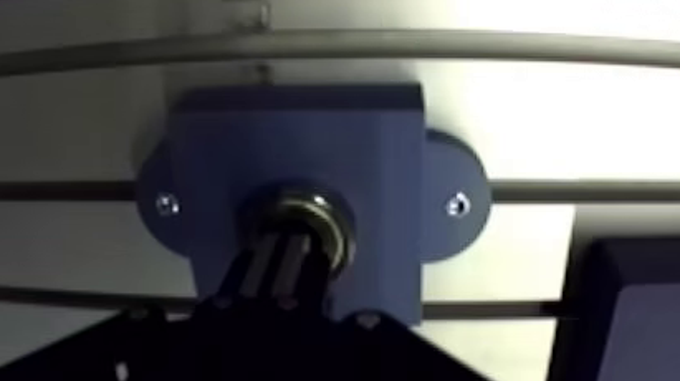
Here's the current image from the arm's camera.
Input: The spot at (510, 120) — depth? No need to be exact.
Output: ~20cm
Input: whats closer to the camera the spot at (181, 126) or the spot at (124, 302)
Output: the spot at (181, 126)
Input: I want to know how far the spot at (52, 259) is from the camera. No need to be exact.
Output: ~24cm
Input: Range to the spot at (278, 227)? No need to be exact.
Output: ~18cm
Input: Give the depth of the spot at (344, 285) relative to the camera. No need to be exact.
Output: ~20cm
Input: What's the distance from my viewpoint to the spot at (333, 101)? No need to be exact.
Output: ~18cm
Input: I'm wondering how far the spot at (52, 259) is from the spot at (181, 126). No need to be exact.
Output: ~10cm
